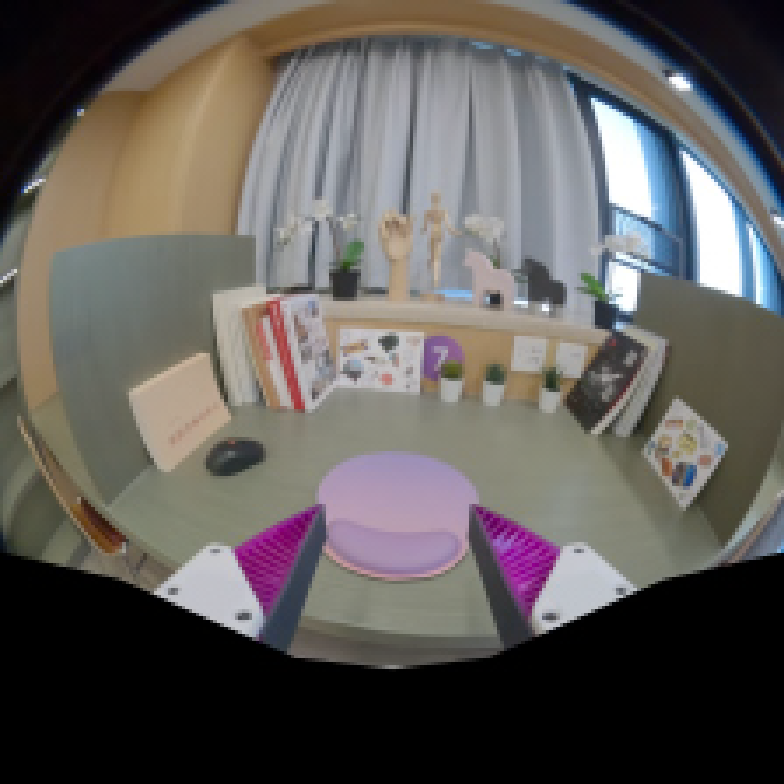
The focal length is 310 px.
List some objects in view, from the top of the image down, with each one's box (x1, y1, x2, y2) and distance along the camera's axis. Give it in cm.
1. wooden mannequin figure: [424, 192, 462, 301]; 76.7 cm
2. white orchid plant: [273, 200, 364, 270]; 67.7 cm
3. wooden mannequin figure: [378, 210, 413, 301]; 70.2 cm
4. white orchid plant: [466, 214, 504, 270]; 74.8 cm
5. pink horse figurine: [466, 252, 514, 312]; 74.2 cm
6. small potted plant: [578, 273, 620, 329]; 65.2 cm
7. book: [214, 287, 266, 406]; 61.9 cm
8. book: [280, 294, 336, 413]; 63.9 cm
9. book: [612, 326, 668, 438]; 55.1 cm
10. sticker sheet: [336, 329, 424, 396]; 76.3 cm
11. book: [567, 332, 648, 434]; 58.5 cm
12. book: [130, 354, 231, 472]; 46.5 cm
13. small potted plant: [441, 360, 466, 402]; 71.6 cm
14. small potted plant: [483, 364, 508, 406]; 70.1 cm
15. small potted plant: [539, 368, 564, 413]; 67.7 cm
16. black computer mouse: [206, 438, 266, 476]; 43.2 cm
17. purple mouse pad: [318, 452, 480, 581]; 38.2 cm

